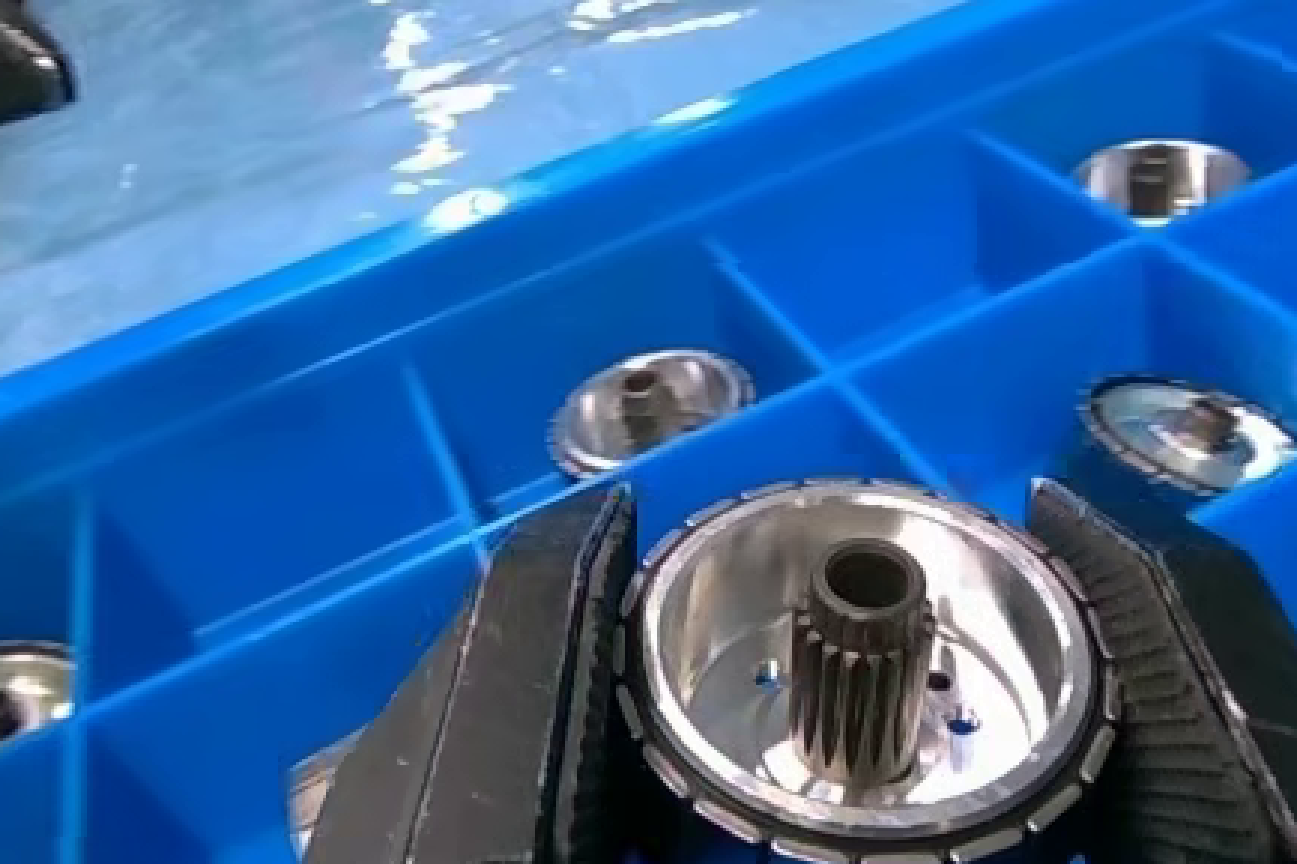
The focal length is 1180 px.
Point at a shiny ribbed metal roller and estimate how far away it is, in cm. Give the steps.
Position in the image: (859, 707)
Endpoints: (641, 751), (1110, 751)
Size in pixels = 1110 - 641 = 469 px
Physical size ≈ 3.0 cm
Distance from the camera = focal length * physical size / size in pixels = 1180 * 3.0 / 469 = 7.5 cm
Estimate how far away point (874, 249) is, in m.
0.219
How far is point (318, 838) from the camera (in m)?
0.062
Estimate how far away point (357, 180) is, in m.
0.368
